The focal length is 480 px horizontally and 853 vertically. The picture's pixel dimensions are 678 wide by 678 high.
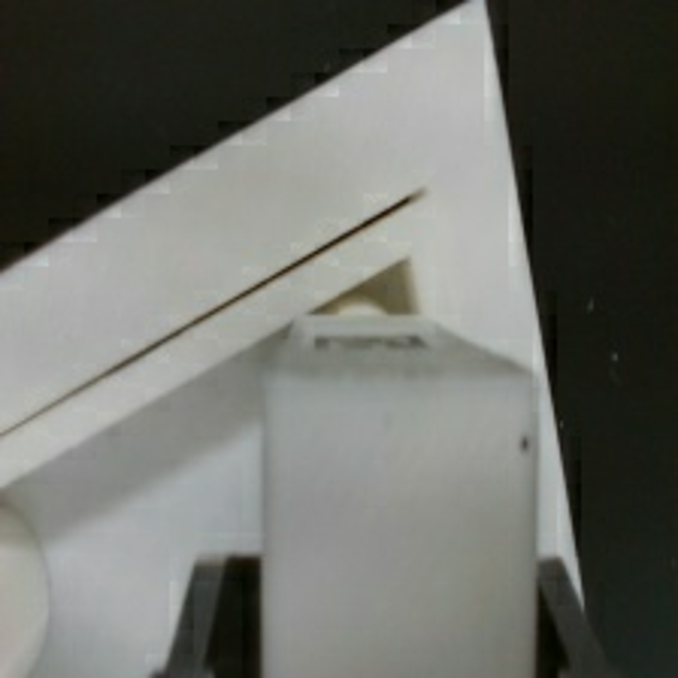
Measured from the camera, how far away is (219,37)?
141 mm

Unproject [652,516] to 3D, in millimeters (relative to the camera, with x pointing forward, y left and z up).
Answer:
(153, -98, -33)

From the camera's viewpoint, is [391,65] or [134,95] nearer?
[391,65]

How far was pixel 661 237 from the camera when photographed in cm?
14.8

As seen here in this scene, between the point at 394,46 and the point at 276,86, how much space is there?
42 mm

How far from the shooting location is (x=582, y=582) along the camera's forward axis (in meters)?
0.154

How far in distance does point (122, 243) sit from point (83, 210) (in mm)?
37

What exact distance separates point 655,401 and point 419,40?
0.333 feet

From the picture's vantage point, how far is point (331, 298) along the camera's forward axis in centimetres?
11.8

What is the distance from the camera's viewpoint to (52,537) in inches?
5.79

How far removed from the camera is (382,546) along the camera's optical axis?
0.201 feet

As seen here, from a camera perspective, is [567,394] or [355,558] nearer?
[355,558]

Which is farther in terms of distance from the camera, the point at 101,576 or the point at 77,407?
the point at 101,576

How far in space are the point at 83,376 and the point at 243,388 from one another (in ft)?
0.143

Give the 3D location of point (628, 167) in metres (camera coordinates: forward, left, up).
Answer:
(0.146, -0.086, 0.028)

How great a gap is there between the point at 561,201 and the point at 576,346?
2.6 centimetres

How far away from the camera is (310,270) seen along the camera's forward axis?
0.118 meters

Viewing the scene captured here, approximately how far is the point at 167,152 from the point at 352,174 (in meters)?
0.061

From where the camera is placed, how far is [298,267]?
118 millimetres

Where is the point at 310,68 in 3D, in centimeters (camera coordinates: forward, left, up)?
(14.2, 1.0, 4.4)

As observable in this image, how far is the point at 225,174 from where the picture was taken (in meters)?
0.116

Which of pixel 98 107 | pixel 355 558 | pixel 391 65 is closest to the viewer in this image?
pixel 355 558

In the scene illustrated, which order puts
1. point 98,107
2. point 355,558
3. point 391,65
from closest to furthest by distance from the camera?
point 355,558
point 391,65
point 98,107
